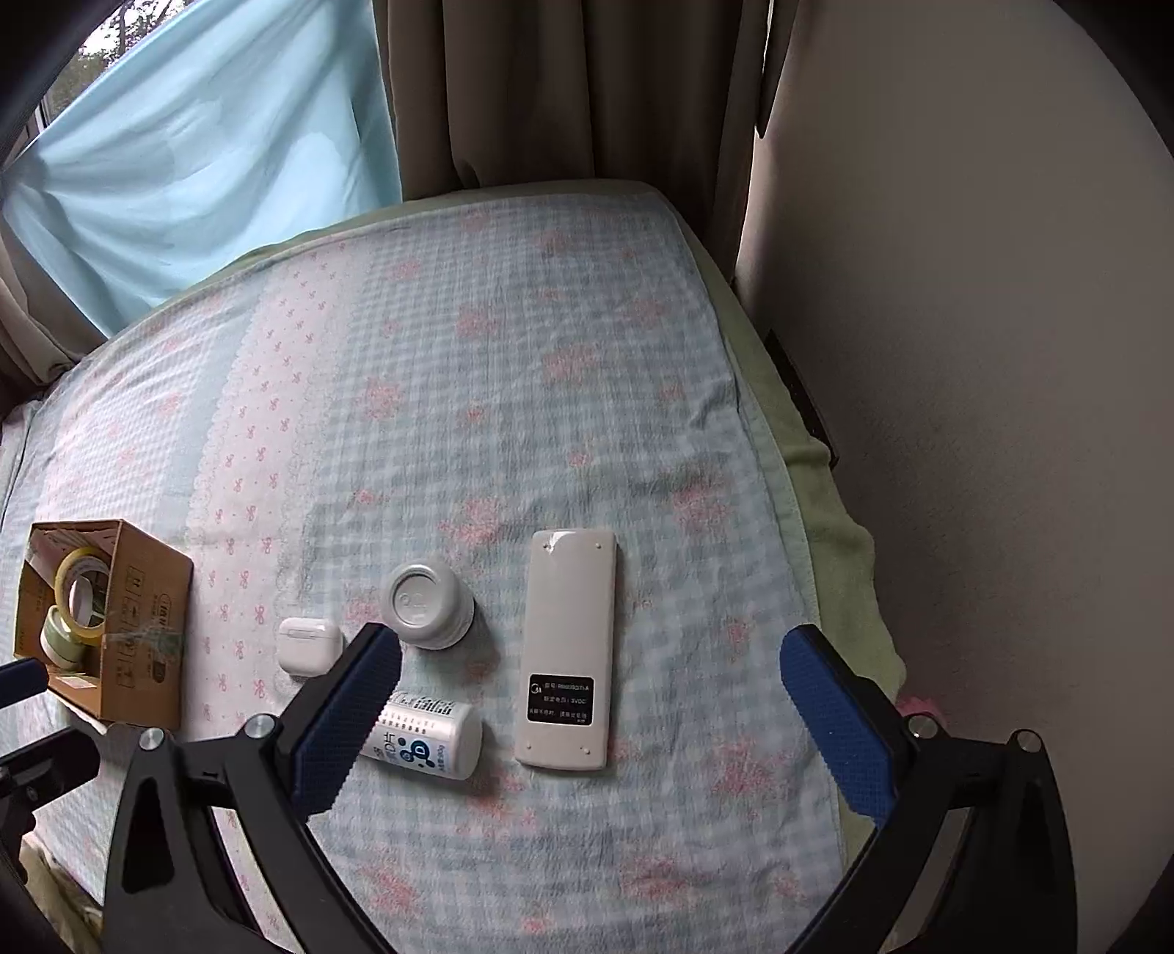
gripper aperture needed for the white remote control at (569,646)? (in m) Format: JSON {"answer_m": 0.057}
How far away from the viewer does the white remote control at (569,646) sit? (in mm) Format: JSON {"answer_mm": 270}
